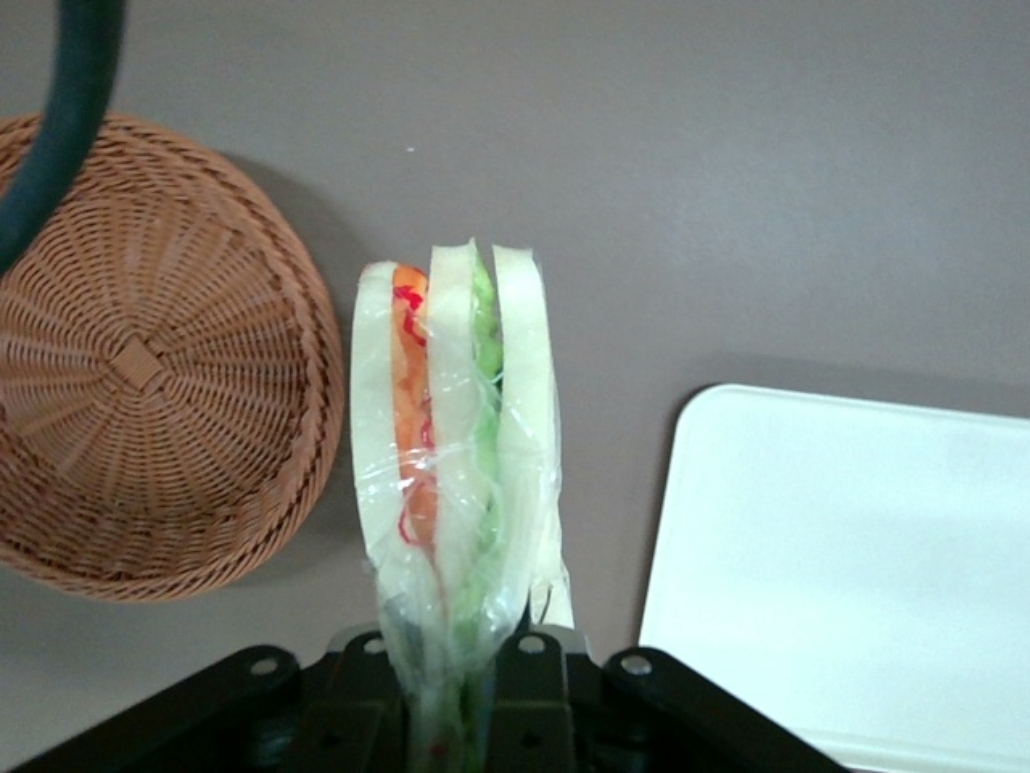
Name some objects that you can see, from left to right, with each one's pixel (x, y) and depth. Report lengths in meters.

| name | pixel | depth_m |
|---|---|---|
| brown wicker basket | [171, 385] | 0.404 |
| white plastic tray | [856, 574] | 0.426 |

